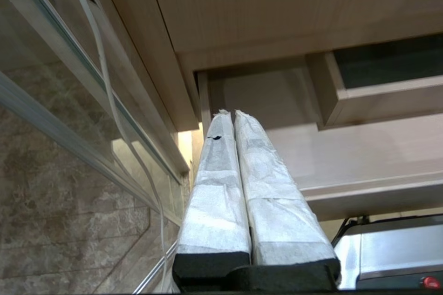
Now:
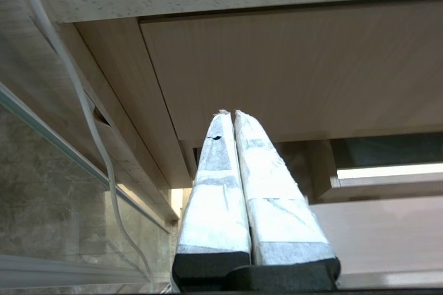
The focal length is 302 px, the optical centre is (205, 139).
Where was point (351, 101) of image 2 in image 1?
out of view
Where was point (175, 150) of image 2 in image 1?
[174, 71]
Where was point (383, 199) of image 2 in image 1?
[396, 119]
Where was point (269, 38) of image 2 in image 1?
out of view
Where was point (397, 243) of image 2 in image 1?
[416, 158]
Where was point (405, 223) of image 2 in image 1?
[421, 139]
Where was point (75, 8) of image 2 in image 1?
out of view
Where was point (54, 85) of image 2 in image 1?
out of view
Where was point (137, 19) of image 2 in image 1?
out of view
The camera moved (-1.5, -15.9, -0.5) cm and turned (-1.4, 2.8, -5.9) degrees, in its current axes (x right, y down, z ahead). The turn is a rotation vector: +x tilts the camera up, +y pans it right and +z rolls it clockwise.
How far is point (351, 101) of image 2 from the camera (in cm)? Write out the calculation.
Match in image 1: out of view, so can't triangulate
Depth by eye ~ 41.9 cm
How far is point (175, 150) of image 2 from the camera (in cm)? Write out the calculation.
Match in image 1: (174, 71)
Lens distortion: small
With the camera's turn undone = (174, 71) rotated by (1.4, -2.8, 5.9) degrees = (166, 59)
Shift in y = 59 - 150 = -91 px
Pixels from centre = 59 - 139 = -80 px
Depth = (focal length * move down - pixels from centre * move ahead) / shift = (302 * (-15.9) - (-80) * (-0.5)) / (-91) = (-4801.8 - 40) / (-91) = -4841.8 / (-91) = 53.2 cm
